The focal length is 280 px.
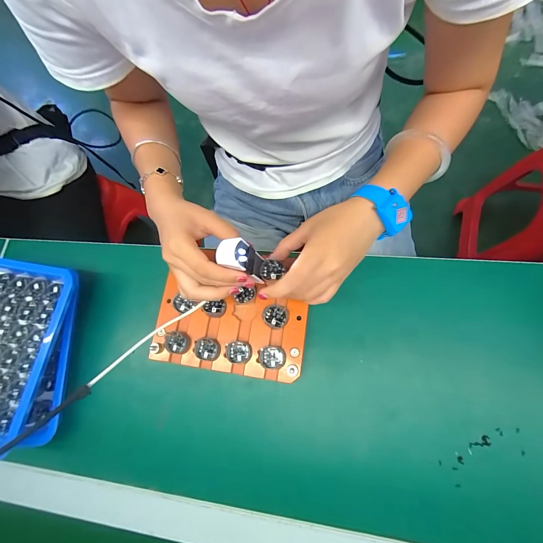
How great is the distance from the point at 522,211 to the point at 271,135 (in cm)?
108.2

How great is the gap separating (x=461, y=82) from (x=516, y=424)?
362mm

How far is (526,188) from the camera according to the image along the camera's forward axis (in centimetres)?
97.1

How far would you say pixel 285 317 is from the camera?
33.8 cm

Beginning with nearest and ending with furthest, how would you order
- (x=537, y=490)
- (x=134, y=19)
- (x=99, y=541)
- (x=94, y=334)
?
1. (x=134, y=19)
2. (x=537, y=490)
3. (x=94, y=334)
4. (x=99, y=541)

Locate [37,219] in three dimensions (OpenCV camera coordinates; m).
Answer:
(-0.481, -0.108, 0.579)

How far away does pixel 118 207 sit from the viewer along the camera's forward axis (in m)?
0.773

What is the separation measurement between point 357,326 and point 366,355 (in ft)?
0.114

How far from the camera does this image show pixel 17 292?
1.208 ft

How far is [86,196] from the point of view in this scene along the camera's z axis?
651mm

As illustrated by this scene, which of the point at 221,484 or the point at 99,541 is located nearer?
the point at 221,484

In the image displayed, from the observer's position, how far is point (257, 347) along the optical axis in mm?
336

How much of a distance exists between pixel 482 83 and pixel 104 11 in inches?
13.78

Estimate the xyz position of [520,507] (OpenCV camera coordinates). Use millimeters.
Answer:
(241, 229, 273)

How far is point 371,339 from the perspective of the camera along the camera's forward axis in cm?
33.5

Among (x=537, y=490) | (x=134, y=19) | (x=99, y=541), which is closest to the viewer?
(x=134, y=19)

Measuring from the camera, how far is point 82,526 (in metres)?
1.349

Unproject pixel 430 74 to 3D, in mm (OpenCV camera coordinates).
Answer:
(178, -221, 316)

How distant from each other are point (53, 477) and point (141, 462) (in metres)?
0.116

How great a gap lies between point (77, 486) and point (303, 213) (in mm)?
458

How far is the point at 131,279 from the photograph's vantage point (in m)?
0.422

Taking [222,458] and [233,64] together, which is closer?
[233,64]

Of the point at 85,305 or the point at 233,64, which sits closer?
the point at 233,64
